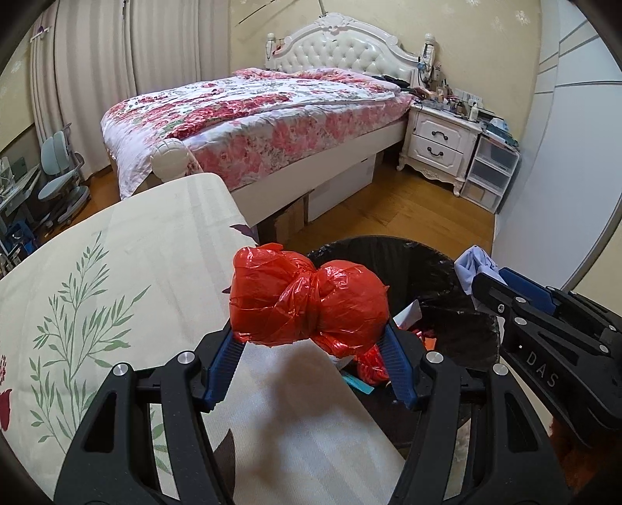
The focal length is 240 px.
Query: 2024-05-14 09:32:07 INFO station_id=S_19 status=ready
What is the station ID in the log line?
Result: The station ID is S_19.
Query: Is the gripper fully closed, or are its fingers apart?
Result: Its fingers are apart, with an object held between them.
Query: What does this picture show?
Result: A gripper holds a bundled red plastic bag beside a cloth-covered surface and a black-lined trash bin in a bedroom.
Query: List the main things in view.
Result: Gripper, red plastic bag, trash bin, tablecloth, bed, nightstand, drawers, office chair, curtains
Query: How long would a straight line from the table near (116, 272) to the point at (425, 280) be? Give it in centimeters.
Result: about 39 cm
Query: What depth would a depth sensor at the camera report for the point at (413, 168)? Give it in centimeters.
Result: about 175 cm
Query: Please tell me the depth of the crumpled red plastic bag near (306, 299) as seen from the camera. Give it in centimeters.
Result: about 10 cm
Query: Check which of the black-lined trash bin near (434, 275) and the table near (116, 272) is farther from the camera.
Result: the black-lined trash bin
